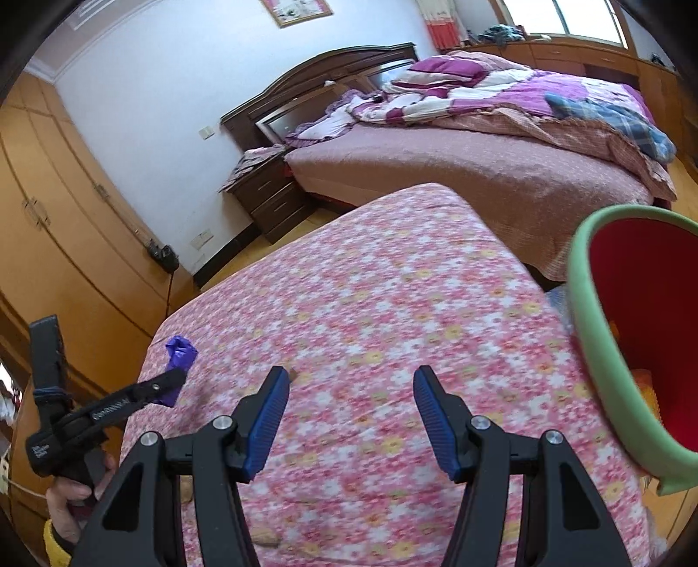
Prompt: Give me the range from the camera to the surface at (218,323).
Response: 33.3 cm

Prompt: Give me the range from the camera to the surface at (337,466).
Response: 15.1 cm

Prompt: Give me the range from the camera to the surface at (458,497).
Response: 10.8 cm

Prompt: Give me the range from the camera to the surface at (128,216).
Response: 122.2 cm

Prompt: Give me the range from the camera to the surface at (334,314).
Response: 24.6 cm

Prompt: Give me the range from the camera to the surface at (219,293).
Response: 38.7 cm

